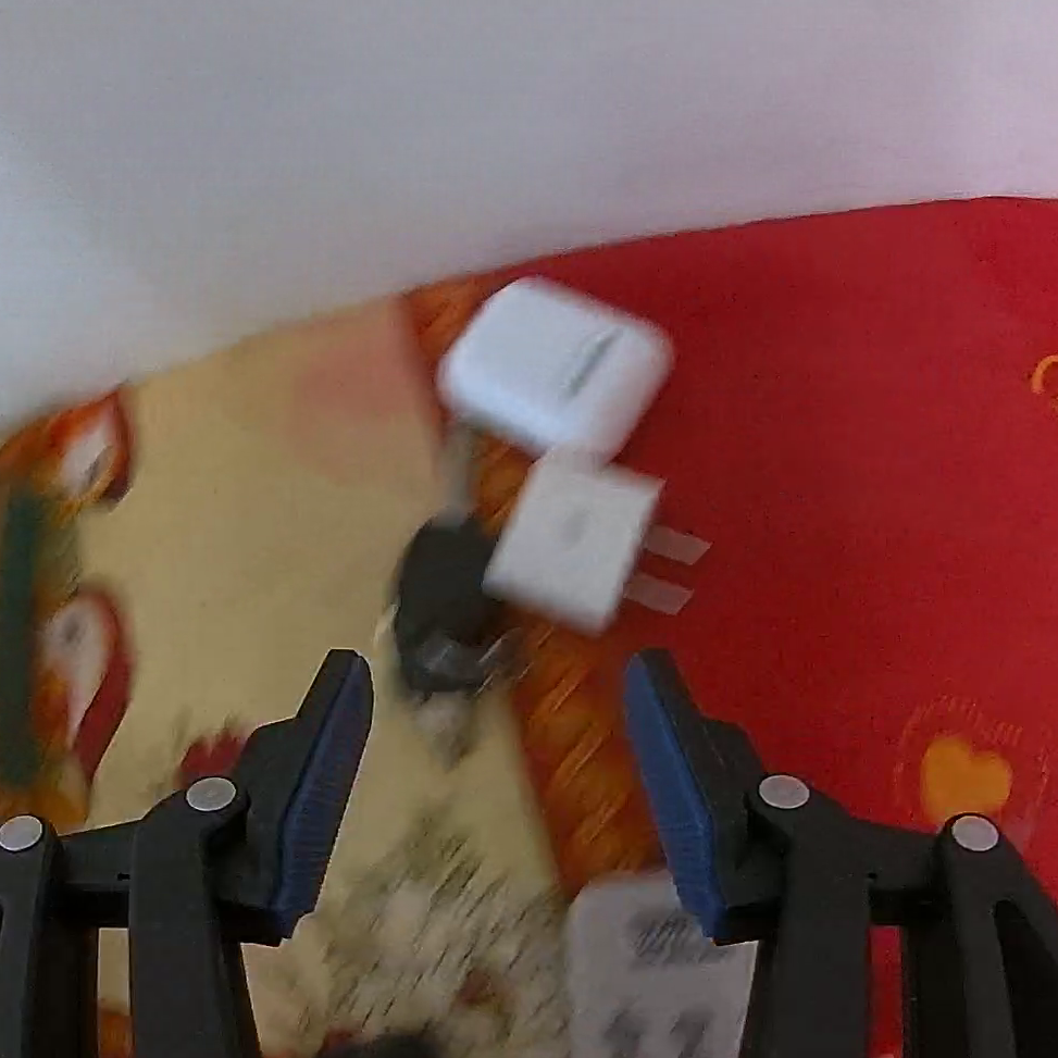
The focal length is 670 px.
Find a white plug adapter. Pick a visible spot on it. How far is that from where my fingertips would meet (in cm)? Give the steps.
Where the fingertips would meet: pixel (507, 679), depth ≈ 12.9 cm
White plug adapter: pixel (580, 546), depth ≈ 15.1 cm
Forward = object depth - fingertip depth = 15.1 - 12.9 = 2.2 cm
Right of the fingertips ≈ 1.7 cm
Down from the fingertips ≈ -2.5 cm
Straight-line distance = √(forward² + right² + down²) = √(2.2² + 1.7² + (-2.5)²) = 3.7 cm
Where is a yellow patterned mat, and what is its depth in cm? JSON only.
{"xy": [285, 546], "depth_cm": 18.8}
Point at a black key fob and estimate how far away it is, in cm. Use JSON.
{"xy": [443, 589], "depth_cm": 16.3}
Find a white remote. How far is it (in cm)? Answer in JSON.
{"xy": [652, 991], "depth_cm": 11.5}
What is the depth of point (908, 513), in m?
0.153
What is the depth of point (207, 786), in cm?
7.6
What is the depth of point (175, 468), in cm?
20.8
